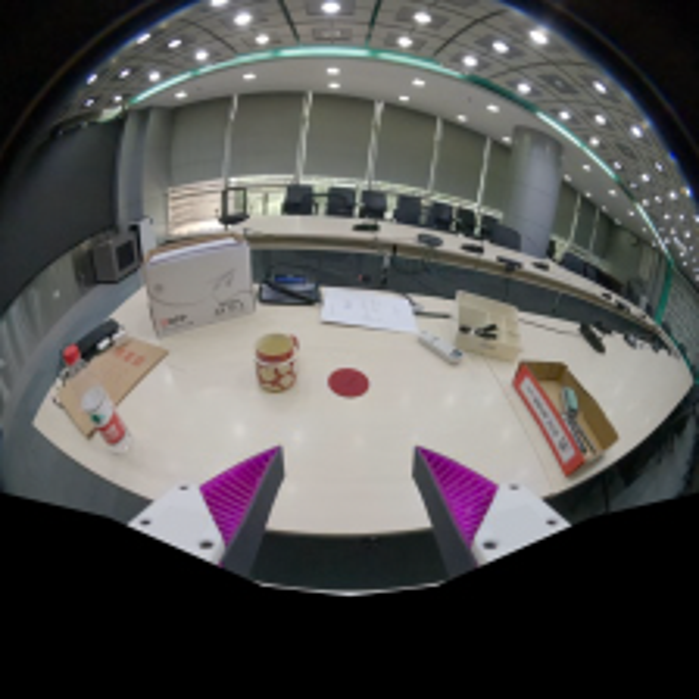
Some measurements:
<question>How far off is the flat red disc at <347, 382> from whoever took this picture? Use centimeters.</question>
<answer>~60.1 centimeters</answer>
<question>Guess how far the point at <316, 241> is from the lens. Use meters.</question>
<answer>~1.854 meters</answer>
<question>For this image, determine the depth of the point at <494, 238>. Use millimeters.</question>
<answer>~3146 millimeters</answer>
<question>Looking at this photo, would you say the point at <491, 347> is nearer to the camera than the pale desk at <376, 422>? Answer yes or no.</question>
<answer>no</answer>
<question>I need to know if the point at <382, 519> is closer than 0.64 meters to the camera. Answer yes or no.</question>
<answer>yes</answer>
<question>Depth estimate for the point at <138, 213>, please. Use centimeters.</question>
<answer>~293.9 centimeters</answer>
